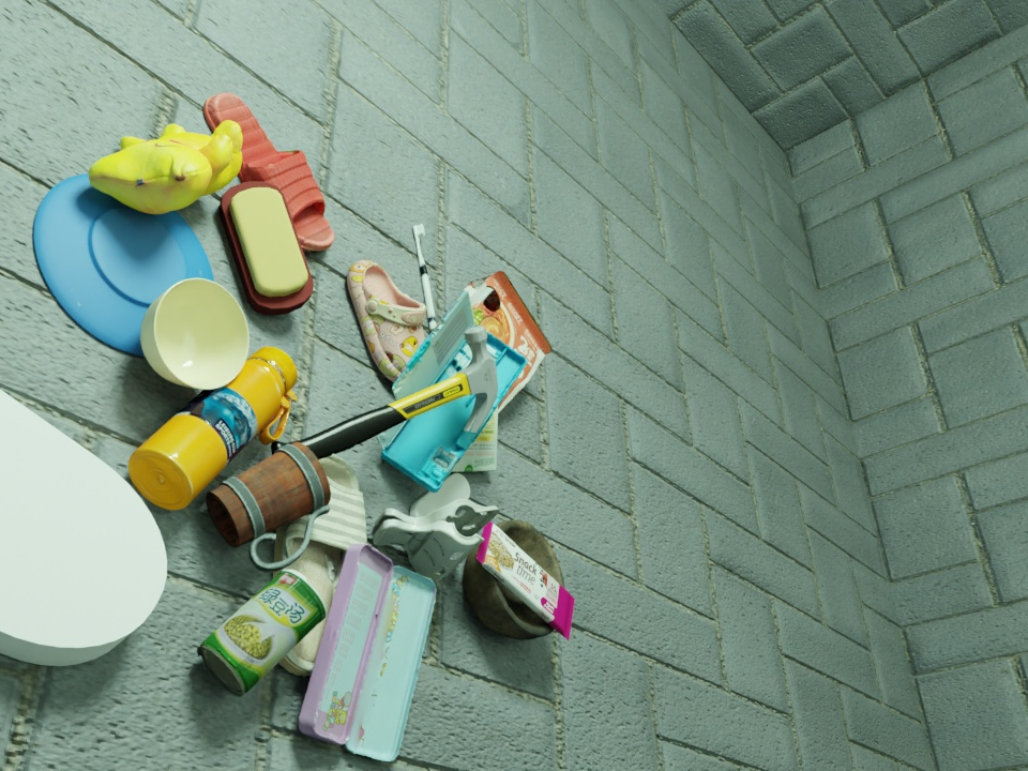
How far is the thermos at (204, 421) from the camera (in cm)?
107.1
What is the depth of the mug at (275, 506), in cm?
105.3
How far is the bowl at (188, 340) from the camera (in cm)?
105.5
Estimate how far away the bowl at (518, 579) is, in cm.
134.6
